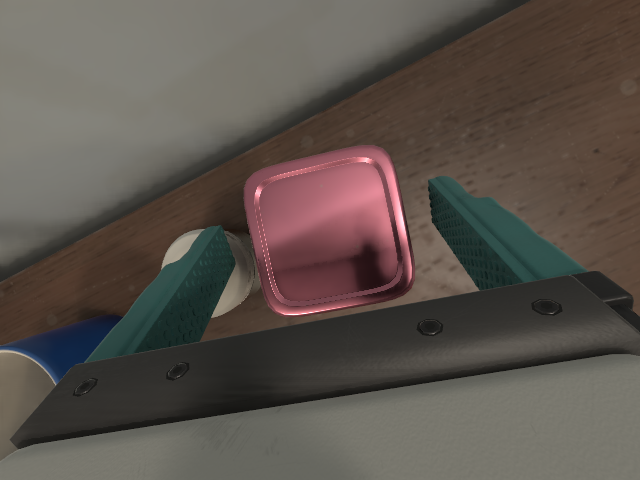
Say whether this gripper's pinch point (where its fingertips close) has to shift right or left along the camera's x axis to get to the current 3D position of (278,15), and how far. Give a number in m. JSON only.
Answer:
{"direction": "left", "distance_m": 0.023}

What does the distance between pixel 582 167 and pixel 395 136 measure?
139 mm

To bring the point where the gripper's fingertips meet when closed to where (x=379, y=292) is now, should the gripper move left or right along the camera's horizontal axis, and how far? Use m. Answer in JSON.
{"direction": "right", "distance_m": 0.025}

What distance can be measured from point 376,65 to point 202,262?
21.8 centimetres

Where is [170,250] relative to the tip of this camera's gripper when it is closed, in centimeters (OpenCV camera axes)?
(-10.5, 1.5, 5.9)

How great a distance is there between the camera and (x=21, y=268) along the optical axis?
0.361 m

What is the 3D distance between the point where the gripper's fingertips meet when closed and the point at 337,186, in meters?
0.022

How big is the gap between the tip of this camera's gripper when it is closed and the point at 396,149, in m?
0.128

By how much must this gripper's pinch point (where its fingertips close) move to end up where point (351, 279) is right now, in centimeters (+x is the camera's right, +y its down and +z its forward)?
(1.2, 2.7, -1.1)

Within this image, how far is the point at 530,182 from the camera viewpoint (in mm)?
271

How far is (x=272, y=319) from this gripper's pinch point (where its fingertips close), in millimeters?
142

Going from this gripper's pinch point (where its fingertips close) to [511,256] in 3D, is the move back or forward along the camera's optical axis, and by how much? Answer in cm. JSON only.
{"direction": "back", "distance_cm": 8.5}

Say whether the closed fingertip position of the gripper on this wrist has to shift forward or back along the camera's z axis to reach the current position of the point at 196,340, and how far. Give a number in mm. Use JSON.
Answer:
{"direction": "back", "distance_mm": 49}

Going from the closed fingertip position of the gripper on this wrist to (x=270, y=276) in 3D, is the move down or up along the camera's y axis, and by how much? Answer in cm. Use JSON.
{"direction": "down", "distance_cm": 2.6}

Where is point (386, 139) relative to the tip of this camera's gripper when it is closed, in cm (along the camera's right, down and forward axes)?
(4.9, -7.1, 9.7)

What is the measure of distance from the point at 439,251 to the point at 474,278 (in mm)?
155

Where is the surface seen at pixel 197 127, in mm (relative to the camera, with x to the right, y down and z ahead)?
(-84, -77, 246)

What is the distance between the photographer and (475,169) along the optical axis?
0.275 m

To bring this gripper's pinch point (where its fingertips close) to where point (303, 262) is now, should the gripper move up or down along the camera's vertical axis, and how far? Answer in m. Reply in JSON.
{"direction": "down", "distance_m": 0.019}

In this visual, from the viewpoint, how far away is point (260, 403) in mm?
61
